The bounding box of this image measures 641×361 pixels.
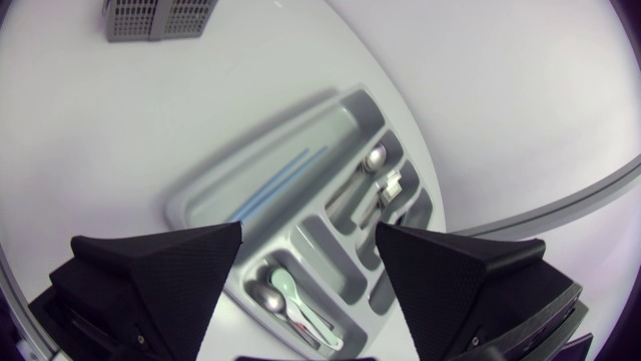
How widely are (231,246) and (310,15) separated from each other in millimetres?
576

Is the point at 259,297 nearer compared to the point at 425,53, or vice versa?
the point at 259,297

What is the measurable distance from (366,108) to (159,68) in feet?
1.093

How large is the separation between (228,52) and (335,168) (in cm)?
23.0

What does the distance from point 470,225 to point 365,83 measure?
2.291ft

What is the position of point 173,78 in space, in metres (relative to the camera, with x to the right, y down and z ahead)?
(-0.168, -0.110, 0.225)

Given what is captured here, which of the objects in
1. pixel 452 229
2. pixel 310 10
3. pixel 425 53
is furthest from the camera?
pixel 452 229

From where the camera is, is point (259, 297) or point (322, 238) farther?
point (322, 238)

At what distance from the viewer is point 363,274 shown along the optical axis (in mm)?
247

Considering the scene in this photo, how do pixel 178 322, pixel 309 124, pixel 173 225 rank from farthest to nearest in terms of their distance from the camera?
pixel 309 124 > pixel 173 225 > pixel 178 322

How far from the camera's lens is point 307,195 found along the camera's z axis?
0.840ft

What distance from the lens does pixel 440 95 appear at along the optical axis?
0.587 meters

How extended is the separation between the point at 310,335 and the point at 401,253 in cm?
21.7

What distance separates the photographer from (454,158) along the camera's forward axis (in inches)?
25.91

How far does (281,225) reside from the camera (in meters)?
0.216

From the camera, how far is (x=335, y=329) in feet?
0.788

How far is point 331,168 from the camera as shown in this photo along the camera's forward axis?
0.990 ft

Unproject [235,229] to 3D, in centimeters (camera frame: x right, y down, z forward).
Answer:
(-3.5, 2.8, 9.8)

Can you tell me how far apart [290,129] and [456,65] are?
0.570 m

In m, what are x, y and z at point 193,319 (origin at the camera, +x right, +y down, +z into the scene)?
(-0.040, 0.051, 0.058)

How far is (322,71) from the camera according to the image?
16.27 inches

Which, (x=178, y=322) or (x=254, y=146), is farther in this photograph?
(x=254, y=146)

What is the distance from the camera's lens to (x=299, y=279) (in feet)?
0.735
